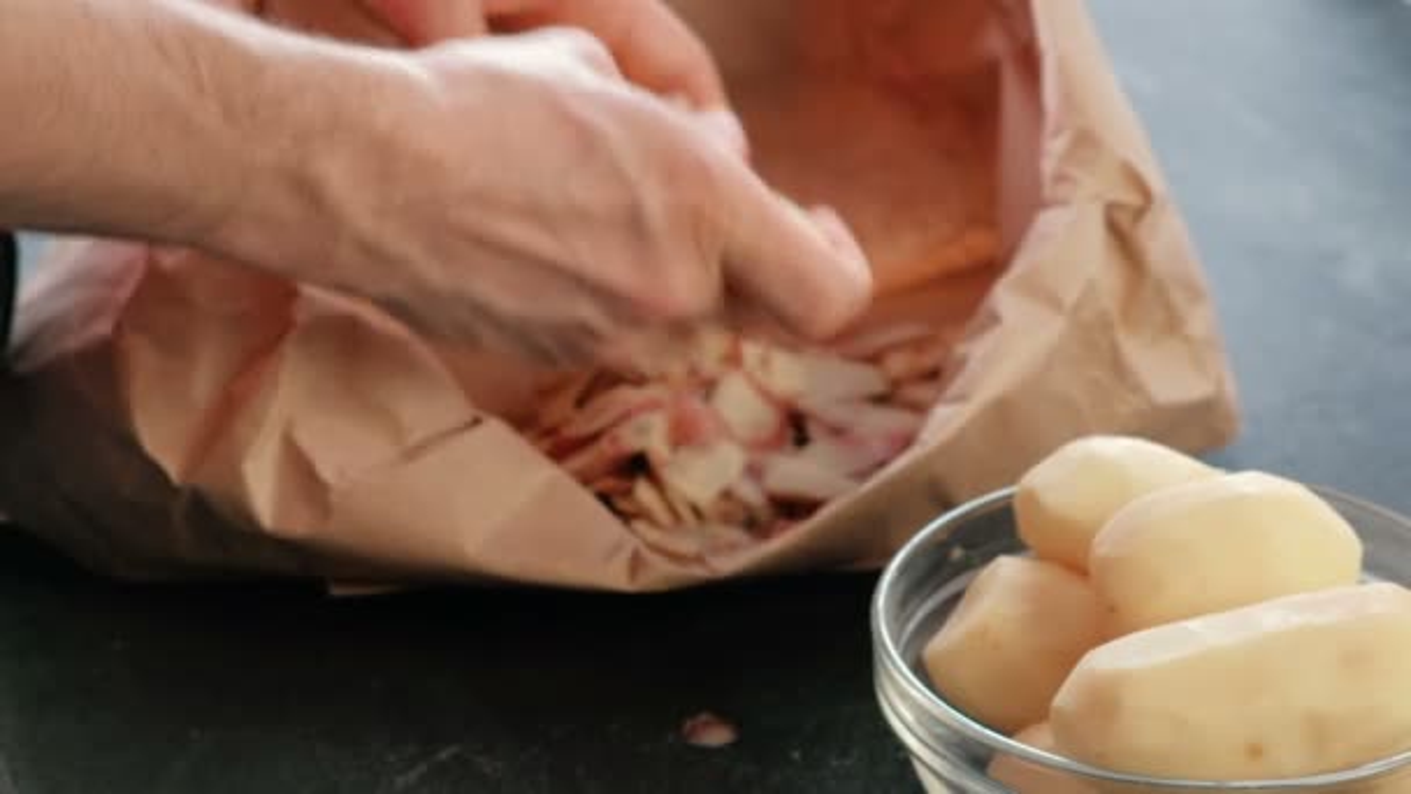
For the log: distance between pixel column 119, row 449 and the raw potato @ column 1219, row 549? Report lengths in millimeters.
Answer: 413 mm.
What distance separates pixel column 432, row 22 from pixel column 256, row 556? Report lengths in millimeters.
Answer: 198 mm.
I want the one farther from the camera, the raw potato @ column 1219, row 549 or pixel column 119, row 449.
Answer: Pixel column 119, row 449.
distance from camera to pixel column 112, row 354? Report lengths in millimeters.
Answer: 967 mm.
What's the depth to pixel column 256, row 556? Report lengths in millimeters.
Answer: 955 mm.
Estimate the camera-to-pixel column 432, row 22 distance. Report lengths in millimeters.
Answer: 955 mm.
